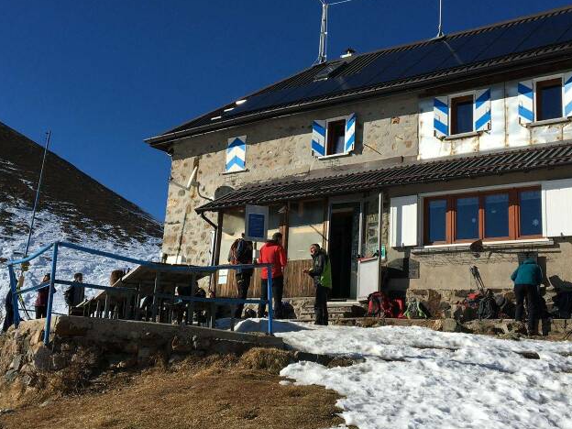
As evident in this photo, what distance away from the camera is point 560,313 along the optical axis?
13.4 meters

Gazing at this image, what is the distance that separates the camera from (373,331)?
1163 centimetres

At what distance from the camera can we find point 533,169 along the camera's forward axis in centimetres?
1411

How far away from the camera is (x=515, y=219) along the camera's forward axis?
14.7 meters

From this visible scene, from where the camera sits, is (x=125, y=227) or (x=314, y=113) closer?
(x=314, y=113)

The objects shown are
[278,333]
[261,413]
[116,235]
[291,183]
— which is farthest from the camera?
[116,235]

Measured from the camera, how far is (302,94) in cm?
2067

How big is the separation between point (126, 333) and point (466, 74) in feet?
36.0

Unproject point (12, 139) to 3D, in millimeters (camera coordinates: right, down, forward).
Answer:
(-22667, -6221, 61478)

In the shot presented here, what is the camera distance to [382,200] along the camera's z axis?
16.7 meters

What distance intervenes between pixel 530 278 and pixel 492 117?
5.08m

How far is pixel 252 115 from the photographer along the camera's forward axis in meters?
20.3

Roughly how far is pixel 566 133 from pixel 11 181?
40693 mm

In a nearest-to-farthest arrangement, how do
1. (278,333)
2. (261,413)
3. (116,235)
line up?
(261,413), (278,333), (116,235)

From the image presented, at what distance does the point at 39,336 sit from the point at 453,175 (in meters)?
9.56

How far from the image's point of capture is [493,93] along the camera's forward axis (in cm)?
1635

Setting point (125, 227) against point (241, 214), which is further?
point (125, 227)

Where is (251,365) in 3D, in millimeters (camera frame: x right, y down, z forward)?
(-388, 1707, 8522)

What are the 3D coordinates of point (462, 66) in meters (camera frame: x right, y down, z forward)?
(4.15, -3.48, 17.07)

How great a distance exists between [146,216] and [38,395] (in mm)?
49435

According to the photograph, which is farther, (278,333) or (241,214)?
(241,214)

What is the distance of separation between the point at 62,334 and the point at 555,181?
9956 mm

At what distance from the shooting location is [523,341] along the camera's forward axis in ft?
36.3
